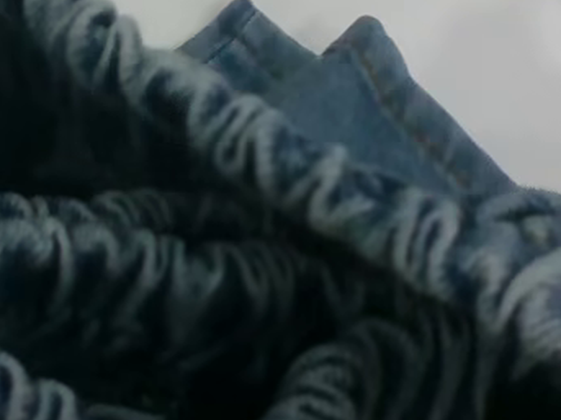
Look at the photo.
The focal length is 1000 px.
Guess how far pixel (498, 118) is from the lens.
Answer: about 38.0 cm
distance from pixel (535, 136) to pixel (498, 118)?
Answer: about 1.5 cm
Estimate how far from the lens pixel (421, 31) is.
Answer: about 38.8 cm
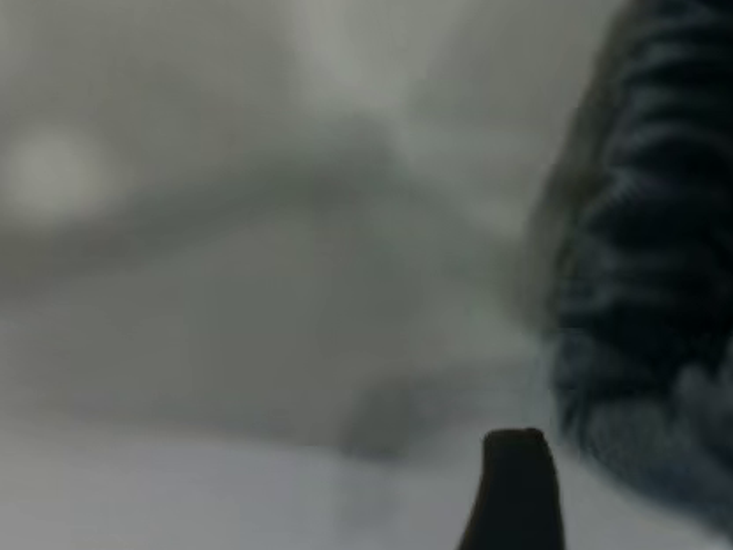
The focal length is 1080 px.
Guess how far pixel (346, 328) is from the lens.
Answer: about 11.8 cm
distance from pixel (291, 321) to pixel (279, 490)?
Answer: about 1.9 cm
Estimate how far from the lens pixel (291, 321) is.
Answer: about 11.6 cm
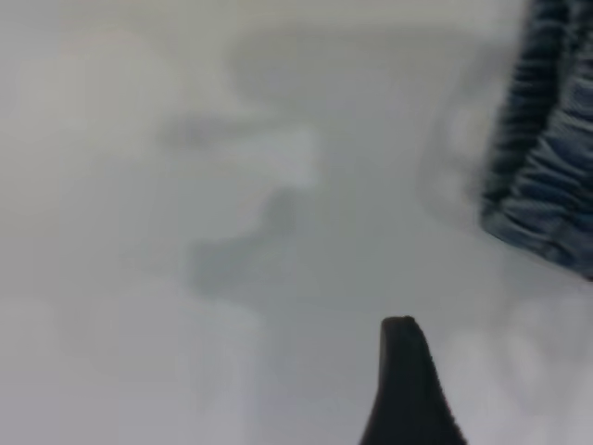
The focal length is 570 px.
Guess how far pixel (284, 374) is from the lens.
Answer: about 21.3 cm
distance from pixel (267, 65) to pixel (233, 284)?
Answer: about 8.2 cm
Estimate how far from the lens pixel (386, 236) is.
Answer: about 21.2 cm
